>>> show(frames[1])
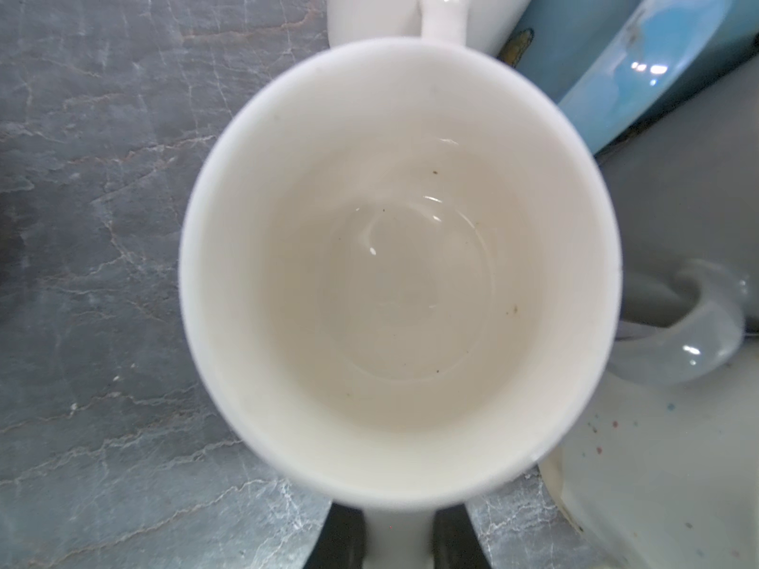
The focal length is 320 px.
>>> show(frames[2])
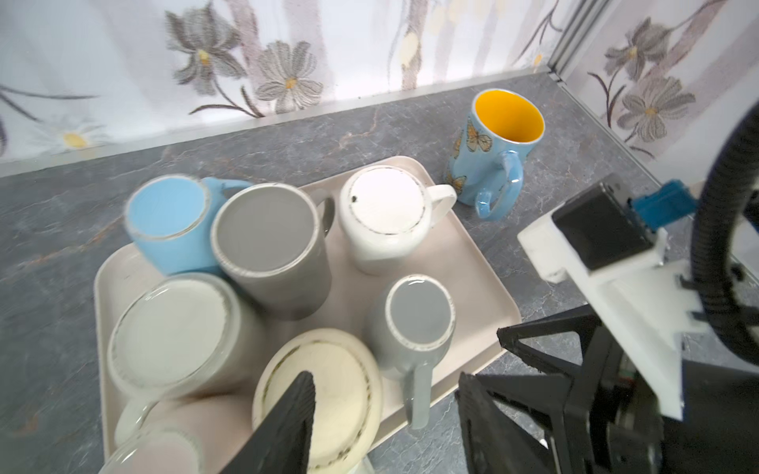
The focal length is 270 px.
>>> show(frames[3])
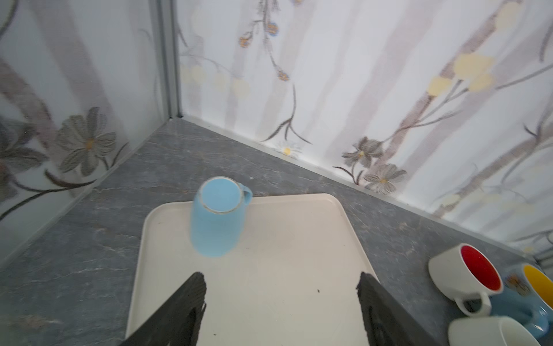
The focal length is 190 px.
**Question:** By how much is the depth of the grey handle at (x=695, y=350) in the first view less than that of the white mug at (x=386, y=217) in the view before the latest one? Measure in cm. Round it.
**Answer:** 16 centimeters.

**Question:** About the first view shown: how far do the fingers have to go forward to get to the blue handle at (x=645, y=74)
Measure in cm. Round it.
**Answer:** Roughly 3 centimeters.

